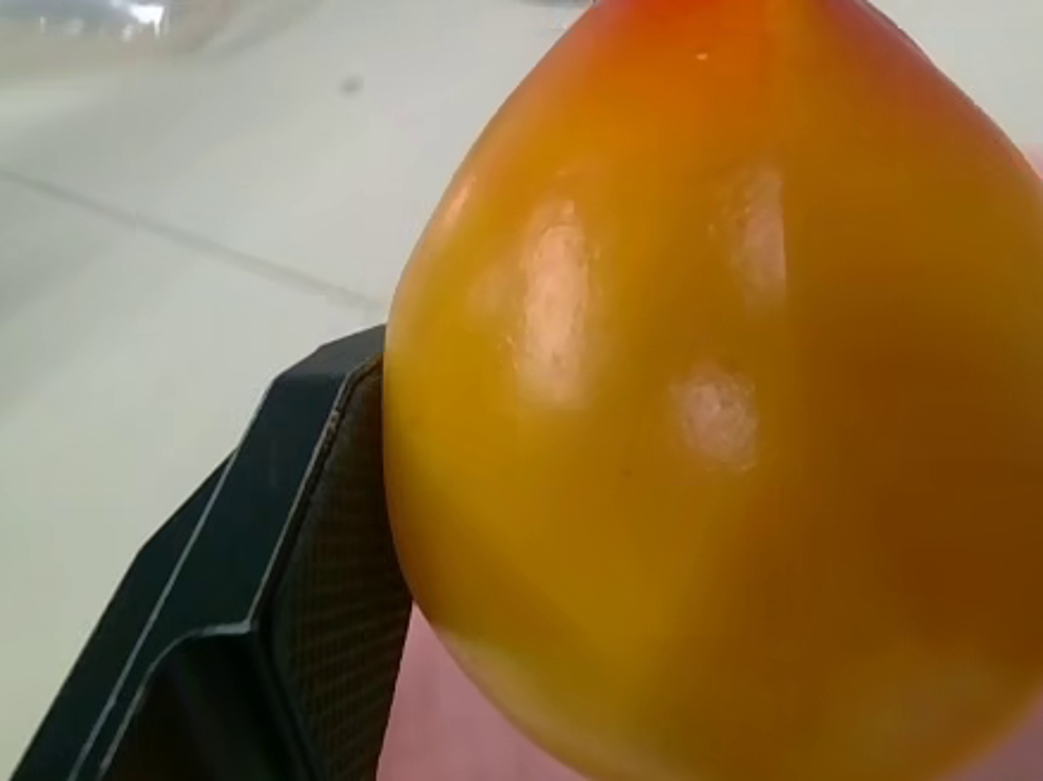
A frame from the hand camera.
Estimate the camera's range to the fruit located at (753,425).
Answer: approx. 2.5 in
